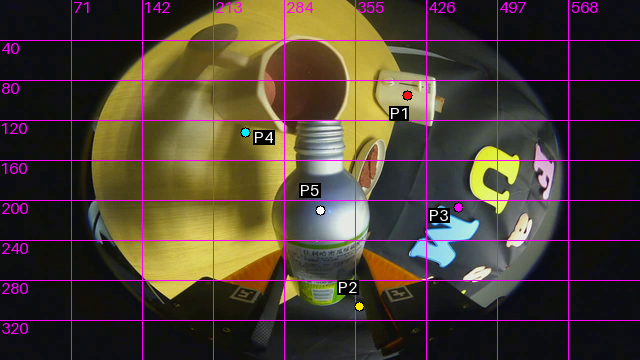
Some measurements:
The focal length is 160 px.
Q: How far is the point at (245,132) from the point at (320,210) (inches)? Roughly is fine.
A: 7 in
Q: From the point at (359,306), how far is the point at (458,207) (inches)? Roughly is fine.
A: 32 in
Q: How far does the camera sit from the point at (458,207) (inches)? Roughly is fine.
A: 22 in
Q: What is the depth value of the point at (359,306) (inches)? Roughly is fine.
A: 27 in
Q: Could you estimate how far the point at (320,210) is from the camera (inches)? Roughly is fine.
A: 3 in
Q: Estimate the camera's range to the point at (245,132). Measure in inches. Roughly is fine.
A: 7 in
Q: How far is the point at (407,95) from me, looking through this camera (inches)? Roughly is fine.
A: 13 in
